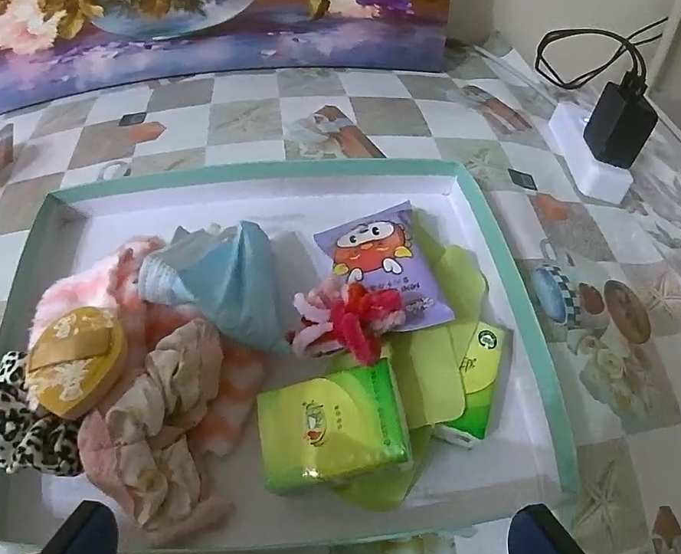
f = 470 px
What's the camera depth reading for pixel <652, 286>?
[1] 14.7 cm [2] 65.8 cm [3] 7.0 cm [4] 31.2 cm
-> [4]
dist pixel <456, 47> to pixel <447, 372>?
[1] 85.9 cm [2] 46.9 cm [3] 25.6 cm
-> [2]
Estimate how far from the lens pixel <312, 546> is.
[1] 28.9 cm [2] 18.3 cm
-> [2]
Work out which of pixel <189, 517> and pixel <129, 188> is closer to the camera.
[1] pixel <189, 517> [2] pixel <129, 188>
-> [1]
quick check: pixel <456, 47> or pixel <447, 372> closer to cam?
[1] pixel <456, 47> [2] pixel <447, 372>
-> [2]
